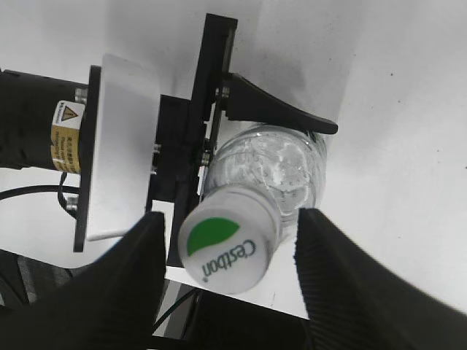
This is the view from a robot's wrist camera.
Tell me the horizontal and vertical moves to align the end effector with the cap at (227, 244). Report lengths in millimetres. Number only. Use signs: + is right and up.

[-2, -4]

